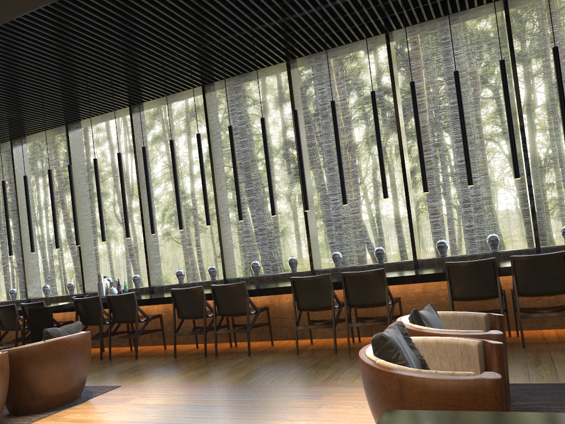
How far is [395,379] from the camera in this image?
194 cm

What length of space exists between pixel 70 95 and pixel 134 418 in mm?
6000

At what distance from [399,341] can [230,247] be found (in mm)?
6051

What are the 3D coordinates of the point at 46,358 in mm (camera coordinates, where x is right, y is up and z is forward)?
(-1949, -1204, 4121)

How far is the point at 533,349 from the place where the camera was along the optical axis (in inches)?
174

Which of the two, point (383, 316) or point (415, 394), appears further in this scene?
point (383, 316)

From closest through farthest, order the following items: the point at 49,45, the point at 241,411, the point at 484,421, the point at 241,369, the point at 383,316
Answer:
the point at 484,421
the point at 241,411
the point at 241,369
the point at 383,316
the point at 49,45

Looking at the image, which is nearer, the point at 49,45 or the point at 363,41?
the point at 49,45

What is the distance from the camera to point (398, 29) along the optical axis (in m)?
7.07

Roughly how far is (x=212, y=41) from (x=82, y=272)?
5.00m

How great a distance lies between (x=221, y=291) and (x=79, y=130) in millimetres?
5348

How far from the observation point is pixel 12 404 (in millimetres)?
4131

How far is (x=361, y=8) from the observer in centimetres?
652

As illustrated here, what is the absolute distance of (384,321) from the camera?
5.06 metres

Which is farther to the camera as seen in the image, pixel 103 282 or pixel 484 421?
pixel 103 282

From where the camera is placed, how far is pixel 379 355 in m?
2.16

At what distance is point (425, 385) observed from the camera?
187 centimetres

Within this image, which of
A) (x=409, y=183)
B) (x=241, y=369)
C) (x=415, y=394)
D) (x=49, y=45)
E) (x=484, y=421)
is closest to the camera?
(x=484, y=421)

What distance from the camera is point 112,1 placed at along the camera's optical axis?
18.2ft

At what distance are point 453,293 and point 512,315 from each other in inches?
36.9

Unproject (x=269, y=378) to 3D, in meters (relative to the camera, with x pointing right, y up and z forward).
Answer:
(-0.12, -1.48, 4.45)

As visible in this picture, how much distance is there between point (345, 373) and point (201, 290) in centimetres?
225

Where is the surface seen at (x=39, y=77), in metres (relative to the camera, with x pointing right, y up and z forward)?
(-3.40, 1.87, 7.22)
